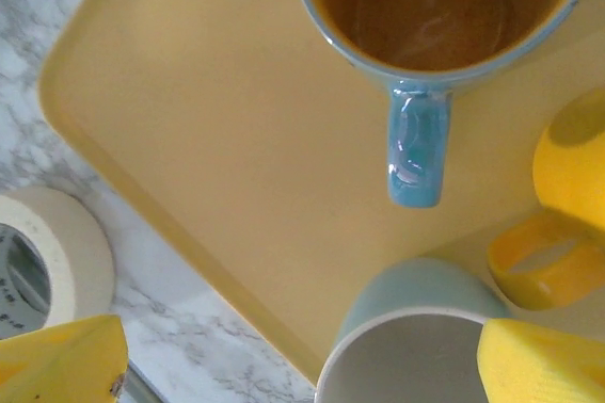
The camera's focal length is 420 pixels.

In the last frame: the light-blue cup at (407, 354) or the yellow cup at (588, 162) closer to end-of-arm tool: The yellow cup.
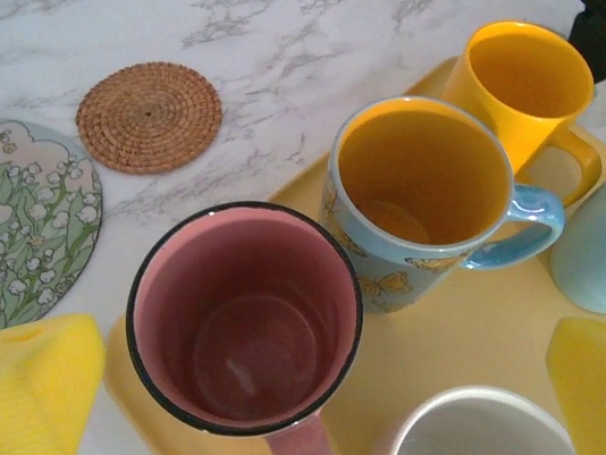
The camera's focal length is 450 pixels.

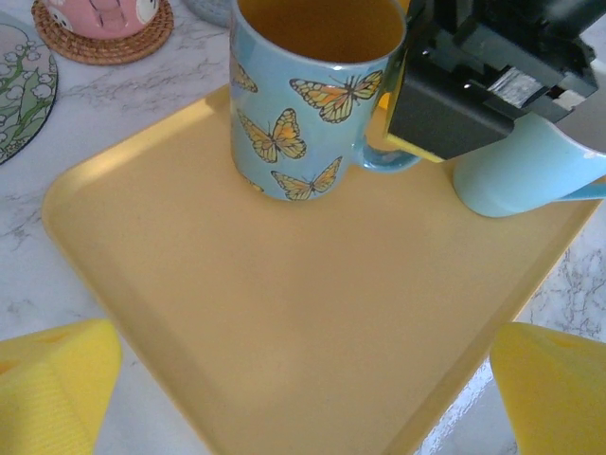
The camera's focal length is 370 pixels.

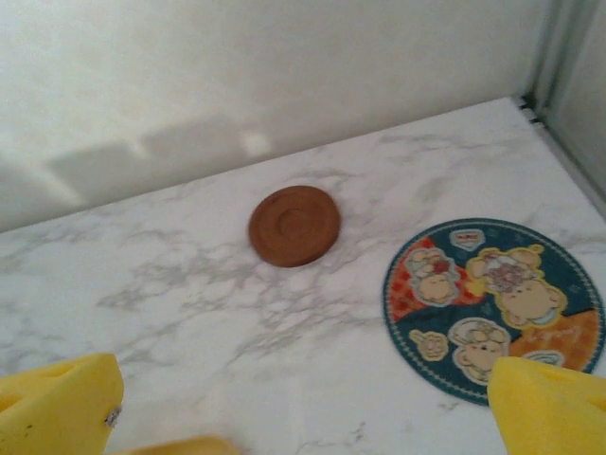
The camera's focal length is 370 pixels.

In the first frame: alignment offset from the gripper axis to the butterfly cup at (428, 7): Right: 6.3 cm and up: 6.1 cm.
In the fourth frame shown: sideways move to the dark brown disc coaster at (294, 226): Left: 1.3 cm.
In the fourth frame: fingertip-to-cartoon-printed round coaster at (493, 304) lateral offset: Right: 16.8 cm.
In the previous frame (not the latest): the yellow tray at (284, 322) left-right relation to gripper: Left.
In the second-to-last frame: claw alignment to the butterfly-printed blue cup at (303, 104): Left: 0.2 cm and up: 3.6 cm.
